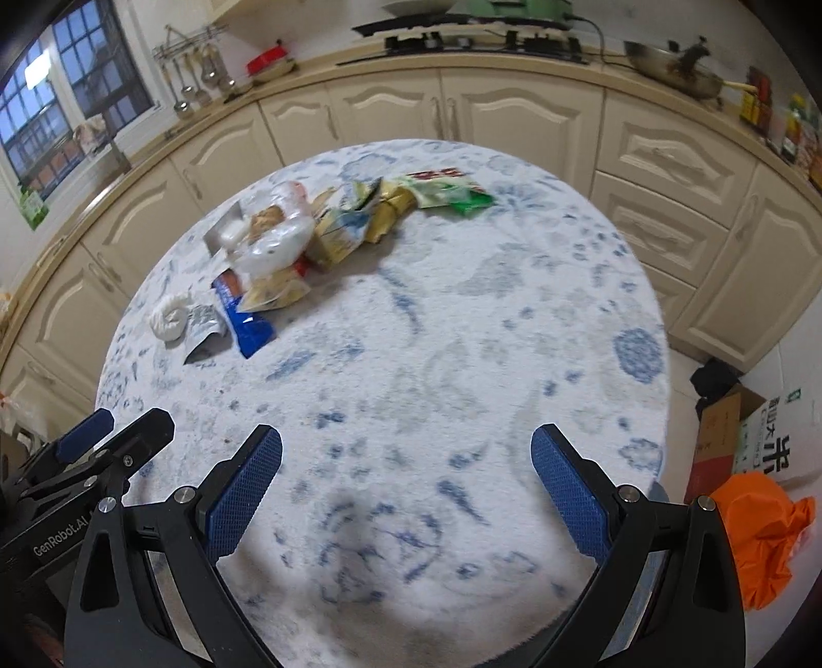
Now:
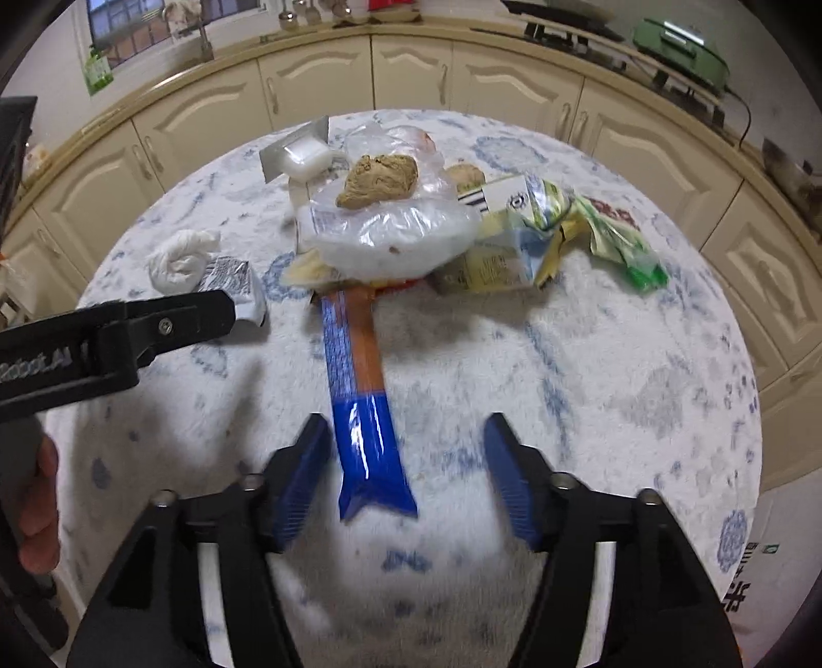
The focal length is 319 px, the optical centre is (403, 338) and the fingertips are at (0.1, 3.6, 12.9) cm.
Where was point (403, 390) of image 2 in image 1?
[310, 329]
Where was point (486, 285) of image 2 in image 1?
[339, 254]
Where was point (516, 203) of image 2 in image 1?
[343, 202]
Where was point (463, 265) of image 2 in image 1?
[324, 250]
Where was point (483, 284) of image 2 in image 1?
[337, 255]
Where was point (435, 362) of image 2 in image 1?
[325, 309]
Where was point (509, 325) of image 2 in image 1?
[367, 273]
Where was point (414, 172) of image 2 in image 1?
[280, 212]
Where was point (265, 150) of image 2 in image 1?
[205, 236]
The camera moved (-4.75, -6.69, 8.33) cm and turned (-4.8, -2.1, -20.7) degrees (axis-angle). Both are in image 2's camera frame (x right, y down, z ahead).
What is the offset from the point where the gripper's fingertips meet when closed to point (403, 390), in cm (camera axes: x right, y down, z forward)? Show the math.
Same point in image 1: (310, 329)
Lens distortion: small
Corrected for the turn = (310, 329) rotated by (4.8, 2.1, 20.7) degrees = (335, 273)
Disparity in y = 273 - 390 = -117 px
Pixels from centre = 273 - 338 = -65 px
Depth = (focal length * move down - pixels from centre * move ahead) / disparity = (319 * (-6.69) - (-65) * 8.33) / (-117) = (-2134.11 - (-541.45)) / (-117) = -1592.66 / (-117) = 13.6 cm
Right of the camera = (x - centre x) * depth / focal length = (403 - 403) * 13.6 / 319 = 0.0 cm
Down from the camera = (y - centre y) * depth / focal length = (390 - 338) * 13.6 / 319 = 2.2 cm
From the fingertips = (right, down, depth) - fingertips = (0.0, 2.2, 13.6) - (0.1, 3.6, 12.9) = (-0.1, -1.4, 0.7) cm
Would the fingertips close on that exact spot? maybe
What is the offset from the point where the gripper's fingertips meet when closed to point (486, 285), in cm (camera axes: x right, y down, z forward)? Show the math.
Same point in image 1: (339, 254)
Lens distortion: small
Corrected for the turn = (339, 254) rotated by (4.8, 2.1, 20.7) degrees = (389, 210)
Disparity in x = 389 - 486 = -97 px
Pixels from centre = 389 - 403 = -14 px
Depth = (focal length * move right - pixels from centre * move ahead) / disparity = (319 * (-4.75) - (-14) * 8.33) / (-97) = (-1515.25 - (-116.62)) / (-97) = -1398.63 / (-97) = 14.4 cm
Right of the camera ≈ 3.9 cm
Down from the camera ≈ -2.5 cm
From the fingertips = (right, down, depth) - fingertips = (3.9, -2.5, 14.4) - (0.1, 3.6, 12.9) = (3.8, -6.1, 1.5) cm
Would the fingertips close on that exact spot? no
